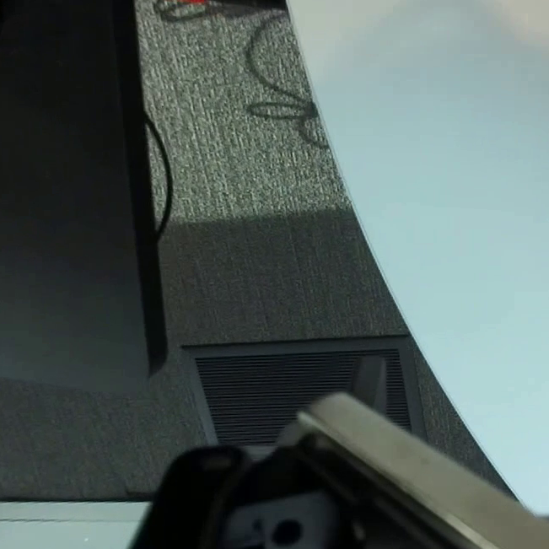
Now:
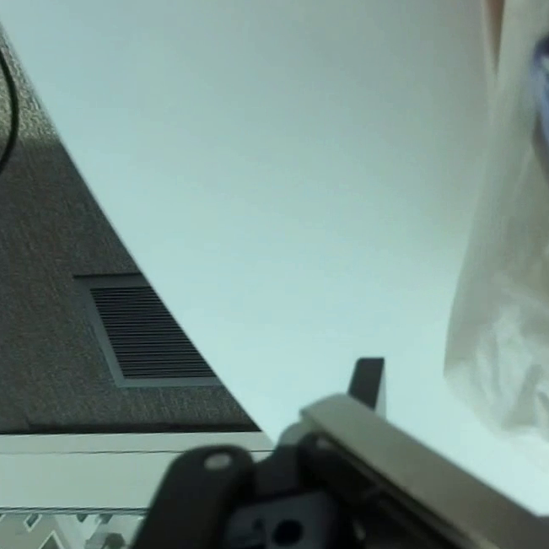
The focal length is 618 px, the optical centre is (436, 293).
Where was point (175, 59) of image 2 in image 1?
[444, 99]
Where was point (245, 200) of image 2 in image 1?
[487, 214]
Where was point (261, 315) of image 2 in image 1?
[486, 318]
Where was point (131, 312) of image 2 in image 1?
[230, 380]
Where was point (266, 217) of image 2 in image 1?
[502, 229]
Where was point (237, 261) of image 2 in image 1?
[471, 269]
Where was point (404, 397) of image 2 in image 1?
out of view
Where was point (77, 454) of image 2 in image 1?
hidden
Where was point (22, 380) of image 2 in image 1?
[124, 448]
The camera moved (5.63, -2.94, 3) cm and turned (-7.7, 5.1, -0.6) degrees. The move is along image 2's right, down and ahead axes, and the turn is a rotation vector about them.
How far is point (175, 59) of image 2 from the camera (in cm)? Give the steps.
Same point in image 1: (444, 99)
Lens distortion: small
Corrected for the turn = (444, 99) rotated by (7.7, -5.1, 0.6) degrees = (390, 2)
Disparity in x = 390 - 175 = 215 px
Pixels from centre = 390 - 436 = -46 px
Depth = (focal length × move right - pixels from centre × move ahead) / disparity = (618 × 5.63 - (-46) × 3) / 215 = (3479.34 - (-138)) / 215 = 3617.34 / 215 = 16.8 cm
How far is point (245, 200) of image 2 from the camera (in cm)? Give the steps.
Same point in image 1: (487, 214)
Lens distortion: small
Corrected for the turn = (487, 214) rotated by (7.7, -5.1, 0.6) degrees = (434, 128)
Disparity in x = 434 - 245 = 189 px
Pixels from centre = 434 - 436 = -2 px
Depth = (focal length × move right - pixels from centre × move ahead) / disparity = (618 × 5.63 - (-2) × 3) / 189 = (3479.34 - (-6)) / 189 = 3485.34 / 189 = 18.4 cm
